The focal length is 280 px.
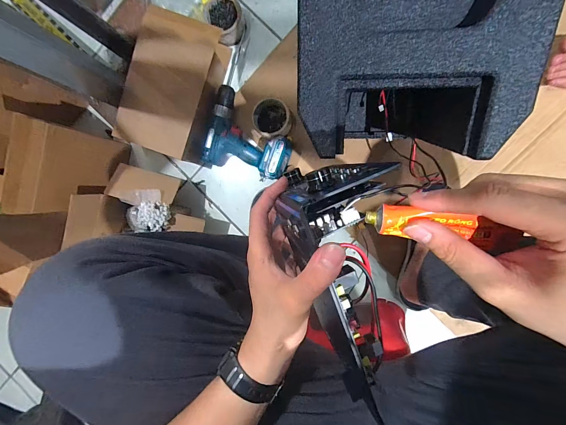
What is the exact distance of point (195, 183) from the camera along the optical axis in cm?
71.8

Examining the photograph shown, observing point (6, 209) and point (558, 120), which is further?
point (558, 120)

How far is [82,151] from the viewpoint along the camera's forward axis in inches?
23.38

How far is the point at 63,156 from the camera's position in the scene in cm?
55.4

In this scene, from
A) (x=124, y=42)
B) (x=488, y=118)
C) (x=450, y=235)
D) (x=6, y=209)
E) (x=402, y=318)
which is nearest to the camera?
(x=450, y=235)

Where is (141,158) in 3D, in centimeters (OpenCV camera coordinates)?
(-36.8, -14.0, 72.9)

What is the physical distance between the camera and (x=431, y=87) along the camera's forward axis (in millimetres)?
311

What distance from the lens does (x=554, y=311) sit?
15.4 centimetres

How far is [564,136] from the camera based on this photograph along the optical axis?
59.4 cm

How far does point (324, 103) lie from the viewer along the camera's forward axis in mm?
319

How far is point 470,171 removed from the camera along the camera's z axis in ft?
2.032

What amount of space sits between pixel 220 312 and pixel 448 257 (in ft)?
0.741

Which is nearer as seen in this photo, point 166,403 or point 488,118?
point 166,403

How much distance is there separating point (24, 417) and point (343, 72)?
1150 millimetres

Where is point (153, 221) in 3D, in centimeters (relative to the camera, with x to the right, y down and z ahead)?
(-27.3, 1.9, 59.2)

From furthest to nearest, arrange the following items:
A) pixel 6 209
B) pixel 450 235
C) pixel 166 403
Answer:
pixel 6 209, pixel 166 403, pixel 450 235

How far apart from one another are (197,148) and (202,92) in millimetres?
121

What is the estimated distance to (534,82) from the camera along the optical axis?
0.282 m

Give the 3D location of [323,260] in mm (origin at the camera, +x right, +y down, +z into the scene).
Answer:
(28, 33, 195)

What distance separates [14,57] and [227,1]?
430 millimetres

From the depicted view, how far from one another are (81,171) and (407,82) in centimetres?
63.8

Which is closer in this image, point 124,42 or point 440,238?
point 440,238
